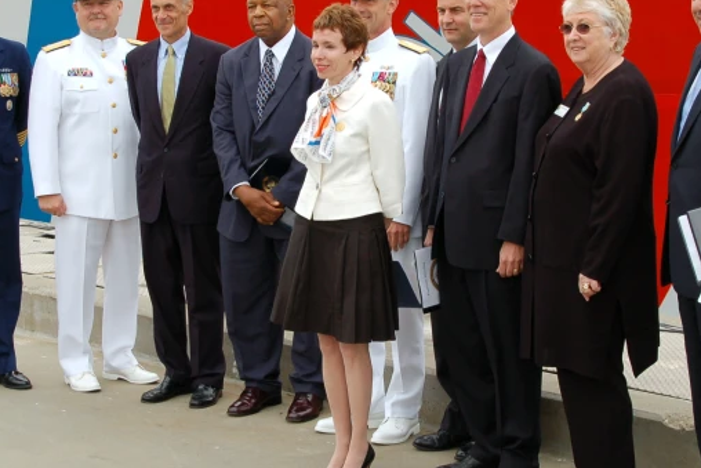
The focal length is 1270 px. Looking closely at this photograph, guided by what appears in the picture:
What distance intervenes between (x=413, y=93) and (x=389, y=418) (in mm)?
1223

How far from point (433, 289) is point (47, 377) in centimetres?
226

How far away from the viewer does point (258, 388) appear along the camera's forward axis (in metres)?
5.20

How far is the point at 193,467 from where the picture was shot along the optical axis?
14.6ft

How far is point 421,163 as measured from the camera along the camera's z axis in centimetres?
453

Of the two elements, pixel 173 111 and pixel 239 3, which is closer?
pixel 173 111

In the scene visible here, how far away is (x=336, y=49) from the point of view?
4087 millimetres

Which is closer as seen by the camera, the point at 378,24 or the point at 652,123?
the point at 652,123

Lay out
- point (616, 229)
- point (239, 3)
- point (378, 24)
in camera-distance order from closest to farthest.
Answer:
point (616, 229) → point (378, 24) → point (239, 3)

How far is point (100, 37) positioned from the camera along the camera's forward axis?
218 inches

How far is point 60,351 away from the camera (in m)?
5.66

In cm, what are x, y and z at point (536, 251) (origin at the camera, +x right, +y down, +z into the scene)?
(56, 5, 385)

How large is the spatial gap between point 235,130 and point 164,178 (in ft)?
1.26

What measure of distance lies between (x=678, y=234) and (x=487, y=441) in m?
1.09

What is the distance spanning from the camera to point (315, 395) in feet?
16.7

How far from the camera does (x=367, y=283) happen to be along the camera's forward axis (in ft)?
13.4

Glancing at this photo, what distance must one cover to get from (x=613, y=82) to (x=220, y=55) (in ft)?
7.00

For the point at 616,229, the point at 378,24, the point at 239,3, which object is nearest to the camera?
the point at 616,229

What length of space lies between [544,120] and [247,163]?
1.45 metres

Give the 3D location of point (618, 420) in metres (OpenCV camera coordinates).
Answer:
(0.81, 0.56, 3.80)

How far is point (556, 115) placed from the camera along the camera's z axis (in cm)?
384

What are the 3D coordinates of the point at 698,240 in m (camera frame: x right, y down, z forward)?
(0.95, 0.02, 3.45)

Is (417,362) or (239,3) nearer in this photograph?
(417,362)
